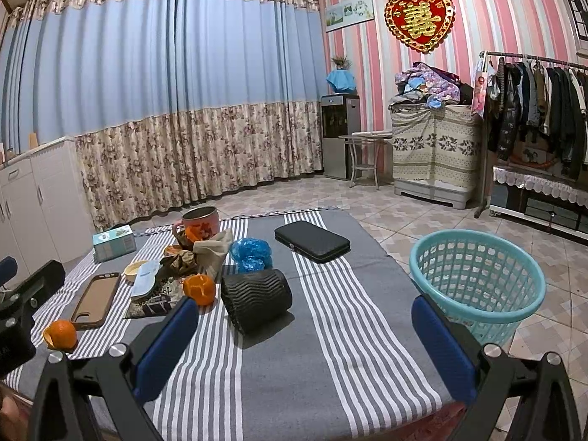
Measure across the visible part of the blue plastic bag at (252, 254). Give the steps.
Physical size ≈ 6.8 cm
Opposite edges: (231, 257), (271, 252)
Apparent size = √((271 − 231)² + (257 − 252)²) = 40 px
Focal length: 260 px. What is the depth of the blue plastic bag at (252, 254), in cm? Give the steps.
Distance = focal length × physical size / apparent size = 260 × 6.8 / 40 = 44.2 cm
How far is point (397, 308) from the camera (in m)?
0.303
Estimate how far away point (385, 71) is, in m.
2.439
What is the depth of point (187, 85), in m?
2.083
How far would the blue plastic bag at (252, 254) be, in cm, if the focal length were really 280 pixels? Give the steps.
Distance = focal length × physical size / apparent size = 280 × 6.8 / 40 = 47.6 cm
